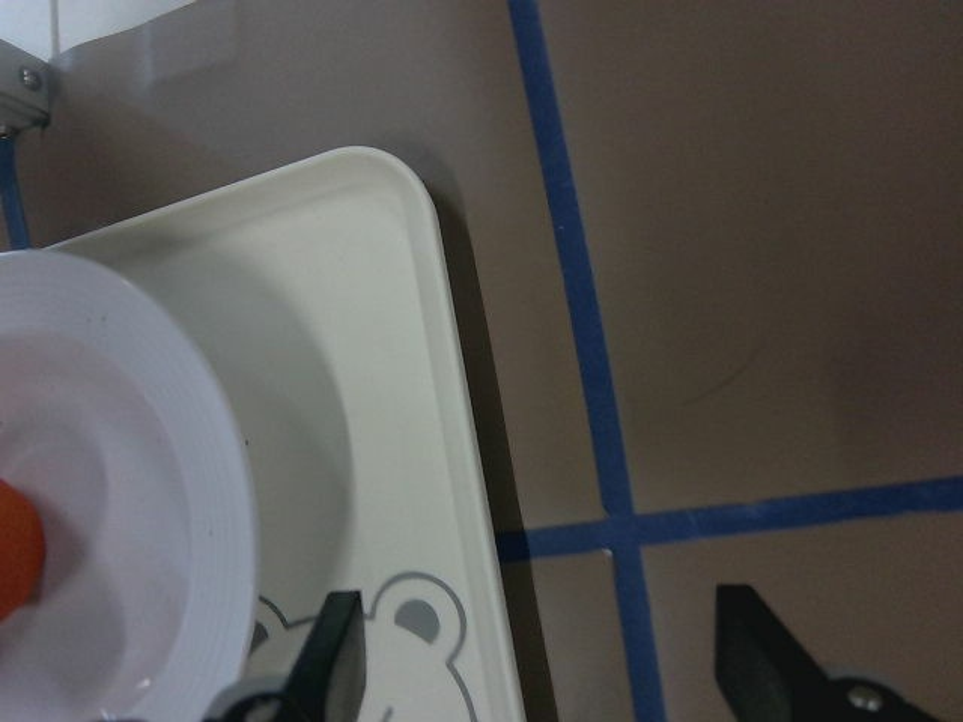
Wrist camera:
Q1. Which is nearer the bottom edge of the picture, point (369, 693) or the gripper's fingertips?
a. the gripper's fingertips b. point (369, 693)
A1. b

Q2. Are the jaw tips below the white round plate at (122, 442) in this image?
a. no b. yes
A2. b

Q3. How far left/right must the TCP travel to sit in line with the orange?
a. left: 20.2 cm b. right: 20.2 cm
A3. a

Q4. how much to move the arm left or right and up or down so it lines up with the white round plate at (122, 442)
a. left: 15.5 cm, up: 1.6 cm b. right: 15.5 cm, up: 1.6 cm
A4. a

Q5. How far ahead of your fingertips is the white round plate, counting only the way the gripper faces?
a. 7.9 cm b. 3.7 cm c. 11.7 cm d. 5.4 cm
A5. c

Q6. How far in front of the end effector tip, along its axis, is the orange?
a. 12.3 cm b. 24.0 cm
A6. a

